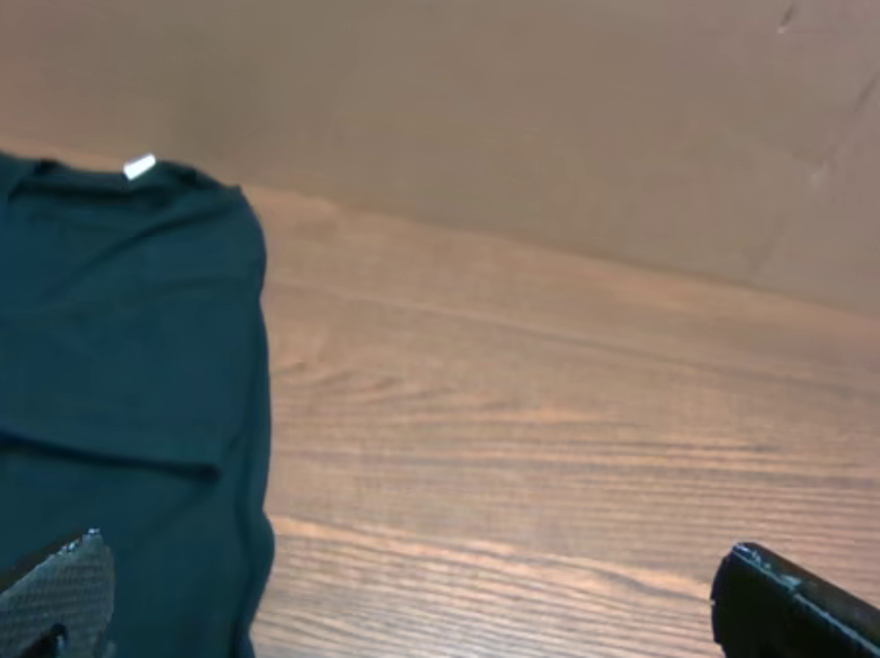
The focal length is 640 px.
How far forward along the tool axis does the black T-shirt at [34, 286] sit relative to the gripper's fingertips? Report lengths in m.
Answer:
0.298 m.
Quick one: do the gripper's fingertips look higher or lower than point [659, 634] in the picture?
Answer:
Higher.
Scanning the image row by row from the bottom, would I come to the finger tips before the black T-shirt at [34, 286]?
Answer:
Yes.
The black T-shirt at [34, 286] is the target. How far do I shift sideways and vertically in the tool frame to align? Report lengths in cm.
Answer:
24.0 cm to the left, 7.1 cm down.
